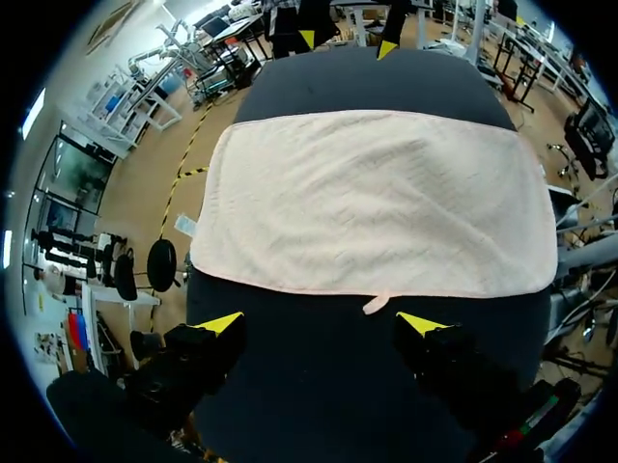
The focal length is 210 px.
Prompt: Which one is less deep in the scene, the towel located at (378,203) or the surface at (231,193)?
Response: The towel located at (378,203) is nearer the lens.

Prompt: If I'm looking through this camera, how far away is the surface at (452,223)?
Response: I'd estimate 9 inches.

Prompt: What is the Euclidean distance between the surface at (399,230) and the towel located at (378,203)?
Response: They're about 2 inches apart.

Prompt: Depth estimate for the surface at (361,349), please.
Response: Approximately 9 inches.

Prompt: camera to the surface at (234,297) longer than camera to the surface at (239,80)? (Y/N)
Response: N

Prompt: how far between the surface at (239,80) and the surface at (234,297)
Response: They're about 92 inches apart.

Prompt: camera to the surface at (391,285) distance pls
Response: I'd estimate 10 inches.

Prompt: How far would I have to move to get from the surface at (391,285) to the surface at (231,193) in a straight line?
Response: Around 12 inches, point to point.

